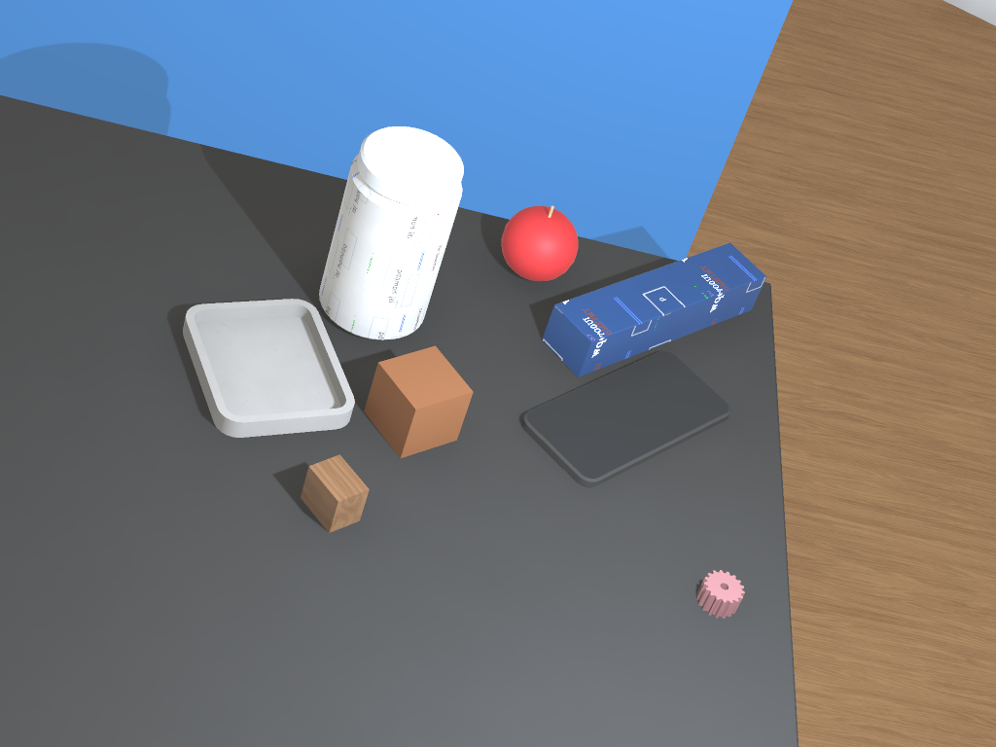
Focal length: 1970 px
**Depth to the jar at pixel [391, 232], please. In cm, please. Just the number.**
138

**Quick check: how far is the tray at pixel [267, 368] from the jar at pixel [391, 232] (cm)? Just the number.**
13

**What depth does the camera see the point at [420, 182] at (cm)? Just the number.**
136

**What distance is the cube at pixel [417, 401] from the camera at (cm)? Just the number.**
135

